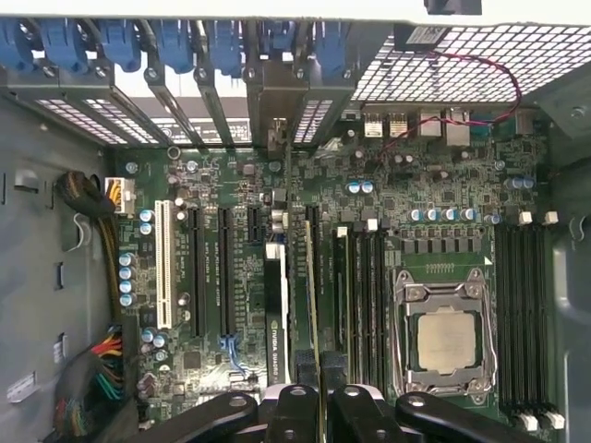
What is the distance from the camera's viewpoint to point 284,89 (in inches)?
6.10

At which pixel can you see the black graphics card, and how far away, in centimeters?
[274,323], 19.3 centimeters

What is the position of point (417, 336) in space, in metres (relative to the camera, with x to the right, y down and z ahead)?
(0.089, 0.079, 0.263)

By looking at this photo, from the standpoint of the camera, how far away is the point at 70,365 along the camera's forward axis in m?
0.192

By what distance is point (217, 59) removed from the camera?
0.467 ft

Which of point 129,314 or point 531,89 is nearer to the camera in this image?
point 531,89

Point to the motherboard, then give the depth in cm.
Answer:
[231, 185], 26.1 cm

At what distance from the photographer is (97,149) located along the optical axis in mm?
237

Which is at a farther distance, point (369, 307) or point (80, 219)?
point (369, 307)

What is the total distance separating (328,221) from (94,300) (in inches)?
6.44

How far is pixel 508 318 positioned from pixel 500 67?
19.3 cm

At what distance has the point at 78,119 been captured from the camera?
187mm

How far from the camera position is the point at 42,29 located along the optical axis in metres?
0.131

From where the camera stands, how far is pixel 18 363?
16.1 centimetres

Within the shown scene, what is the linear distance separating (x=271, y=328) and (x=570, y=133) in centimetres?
22.1

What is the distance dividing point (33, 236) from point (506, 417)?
33.2 centimetres

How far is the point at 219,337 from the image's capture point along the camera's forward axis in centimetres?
25.7

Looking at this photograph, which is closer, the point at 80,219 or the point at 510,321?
the point at 80,219

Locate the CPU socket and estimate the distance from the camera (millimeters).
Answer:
[445, 337], 264 millimeters

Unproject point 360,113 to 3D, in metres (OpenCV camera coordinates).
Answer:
(0.045, -0.077, 0.246)
